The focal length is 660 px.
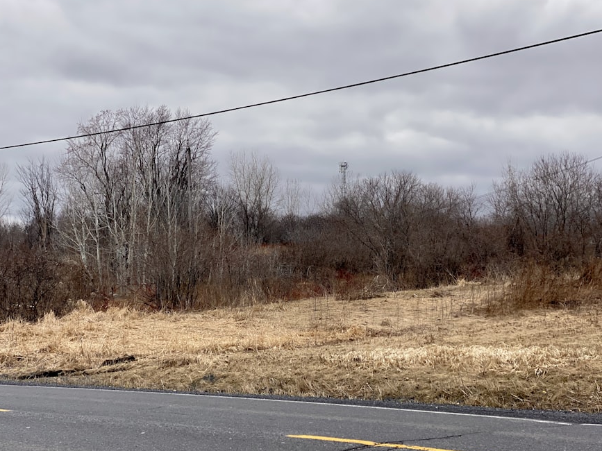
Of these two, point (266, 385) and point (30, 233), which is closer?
point (266, 385)

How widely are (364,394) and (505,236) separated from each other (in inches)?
1257

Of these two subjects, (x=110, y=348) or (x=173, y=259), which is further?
(x=173, y=259)

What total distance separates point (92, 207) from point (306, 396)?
4228 centimetres

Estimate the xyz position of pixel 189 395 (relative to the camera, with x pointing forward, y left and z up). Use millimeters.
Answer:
(11213, 1925, -2923)

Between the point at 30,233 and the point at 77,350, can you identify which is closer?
the point at 77,350

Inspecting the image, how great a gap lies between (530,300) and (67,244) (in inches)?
1484

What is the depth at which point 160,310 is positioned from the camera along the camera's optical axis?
96.6 feet

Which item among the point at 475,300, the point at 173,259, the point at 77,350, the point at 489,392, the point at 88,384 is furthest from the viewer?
the point at 173,259

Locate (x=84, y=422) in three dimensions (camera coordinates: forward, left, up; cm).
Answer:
(841, 280, -255)

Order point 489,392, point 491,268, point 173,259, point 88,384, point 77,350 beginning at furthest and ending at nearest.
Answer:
1. point 491,268
2. point 173,259
3. point 77,350
4. point 88,384
5. point 489,392

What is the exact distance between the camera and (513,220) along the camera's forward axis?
42.5 metres

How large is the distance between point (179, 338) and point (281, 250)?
30358 millimetres

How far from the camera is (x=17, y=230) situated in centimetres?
7219

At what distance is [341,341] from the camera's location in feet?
57.8

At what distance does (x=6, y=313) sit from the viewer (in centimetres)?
2521

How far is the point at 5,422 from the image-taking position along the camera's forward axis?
8.40 meters

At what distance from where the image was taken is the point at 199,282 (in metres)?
31.2

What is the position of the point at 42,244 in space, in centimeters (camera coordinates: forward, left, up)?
(5881, 2333, -172)

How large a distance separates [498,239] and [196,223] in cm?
1879

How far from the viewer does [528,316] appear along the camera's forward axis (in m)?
21.5

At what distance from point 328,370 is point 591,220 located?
33103 millimetres

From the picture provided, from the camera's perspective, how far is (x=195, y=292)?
30.8 meters
